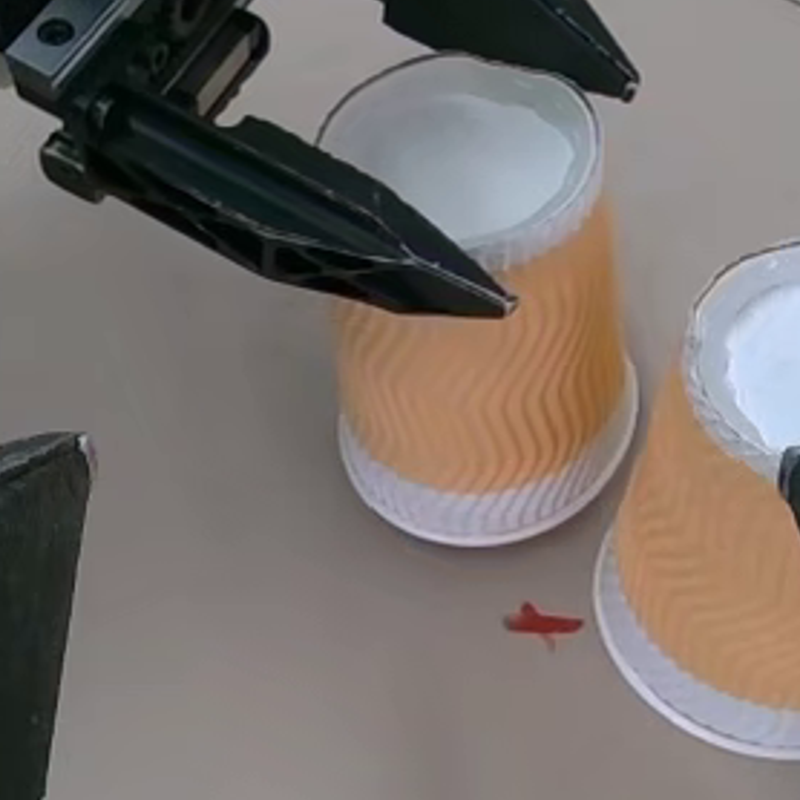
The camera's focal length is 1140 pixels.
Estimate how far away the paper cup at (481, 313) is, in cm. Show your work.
Real size ≈ 10.5 cm
Edge pixels: (465, 59), (497, 542)
Size in pixels = √((497 − 465)² + (542 − 59)²) = 484 px
Distance from the camera = focal length × real size / size in pixels = 1140 × 10.5 / 484 = 24.7 cm
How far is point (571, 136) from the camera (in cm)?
22.3
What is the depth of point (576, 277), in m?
0.219
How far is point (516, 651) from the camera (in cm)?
25.2
